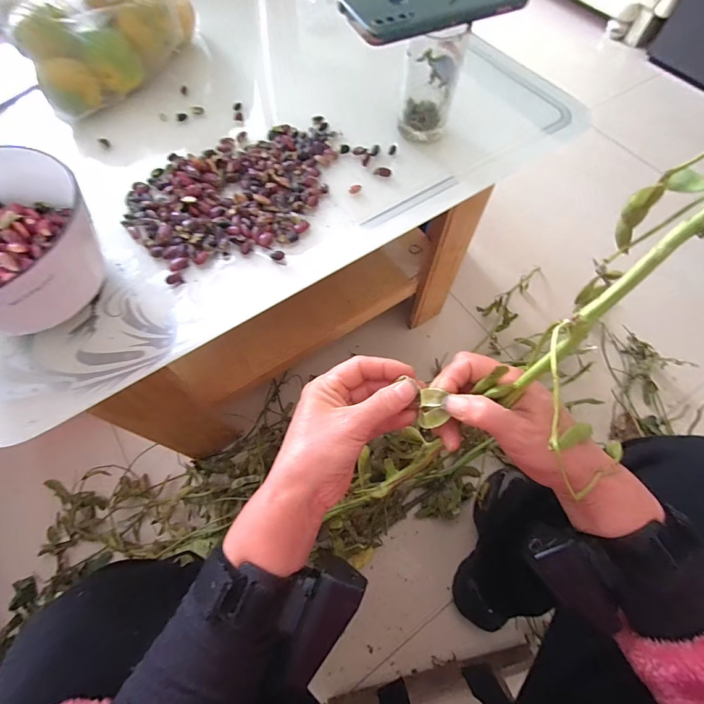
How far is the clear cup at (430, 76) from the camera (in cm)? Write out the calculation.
Edges: (442, 31), (414, 142)
True span ~ 11.9 cm
Apparent span = sqrt((442 - 414)**2 + (142 - 31)**2) = 114 px
Focal length ~ 370 px
Distance from the camera = focal length * true span / apparent span = 370 * 11.9 / 114 = 38.6 cm
